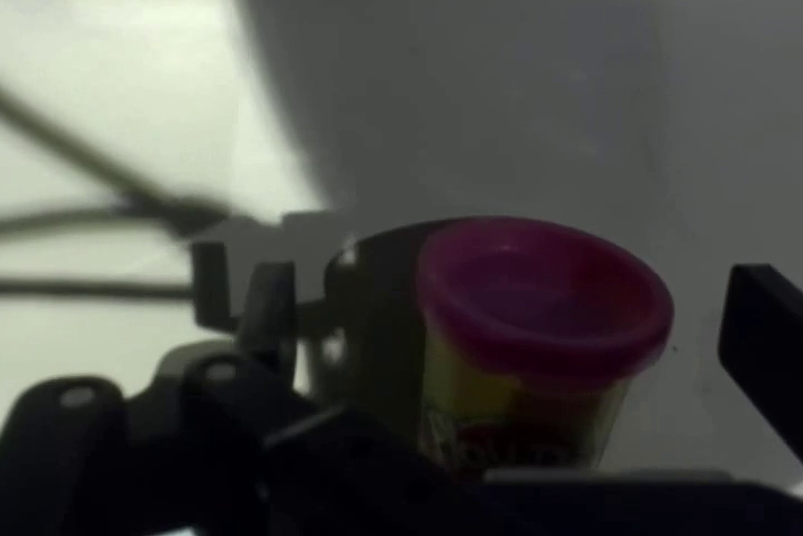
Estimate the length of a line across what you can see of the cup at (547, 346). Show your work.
Physical size ≈ 4.6 cm
Edge pixels: (426, 349), (664, 345)
Apparent size = √((664 − 426)² + (349 − 345)²) = 238 px
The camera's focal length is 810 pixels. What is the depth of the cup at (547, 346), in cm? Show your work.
Depth = focal length × physical size / apparent size = 810 × 4.6 / 238 = 15.7 cm
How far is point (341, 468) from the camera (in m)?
0.088
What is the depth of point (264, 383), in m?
0.113
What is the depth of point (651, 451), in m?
0.212
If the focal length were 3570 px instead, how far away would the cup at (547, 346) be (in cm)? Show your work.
Depth = focal length × physical size / apparent size = 3570 × 4.6 / 238 = 69.0 cm
